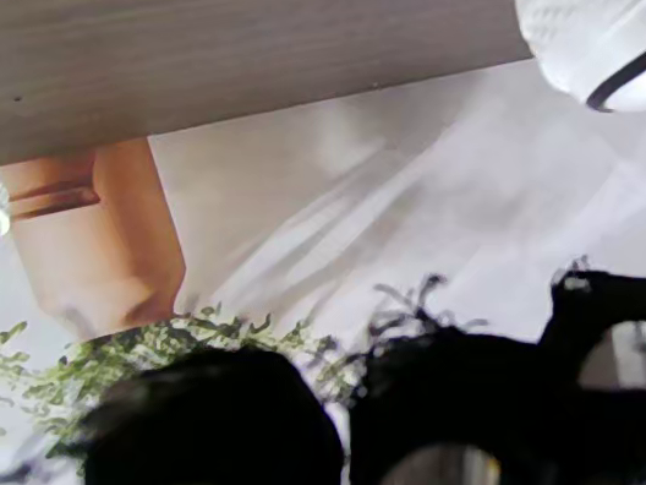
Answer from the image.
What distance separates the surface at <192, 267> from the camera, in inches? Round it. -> 17 inches.
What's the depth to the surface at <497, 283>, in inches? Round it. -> 17 inches.
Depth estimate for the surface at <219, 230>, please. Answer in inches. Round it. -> 17 inches.
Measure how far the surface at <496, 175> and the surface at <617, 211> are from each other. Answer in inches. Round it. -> 4 inches.
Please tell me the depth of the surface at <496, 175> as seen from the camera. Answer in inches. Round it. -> 17 inches.
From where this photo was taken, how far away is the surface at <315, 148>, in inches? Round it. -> 17 inches.
